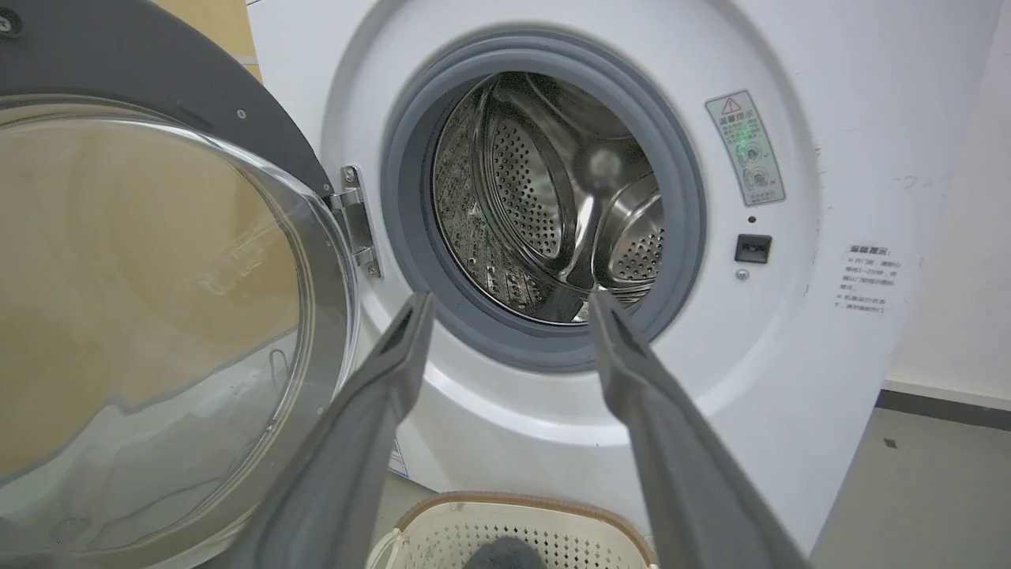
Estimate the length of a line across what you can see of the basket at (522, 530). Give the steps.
Actual span: about 27.7 cm
Endpoints: (392, 530), (635, 530)
Span in pixels = 635 - 392 = 243 px
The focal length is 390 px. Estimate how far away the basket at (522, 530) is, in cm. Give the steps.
Depth = focal length * actual span / span in pixels = 390 * 27.7 / 243 = 44.5 cm
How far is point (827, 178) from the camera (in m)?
0.24
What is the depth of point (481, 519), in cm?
49.3
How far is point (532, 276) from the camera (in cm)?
79.3
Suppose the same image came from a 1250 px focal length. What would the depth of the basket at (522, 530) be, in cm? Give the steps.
Depth = focal length * actual span / span in pixels = 1250 * 27.7 / 243 = 142.5 cm
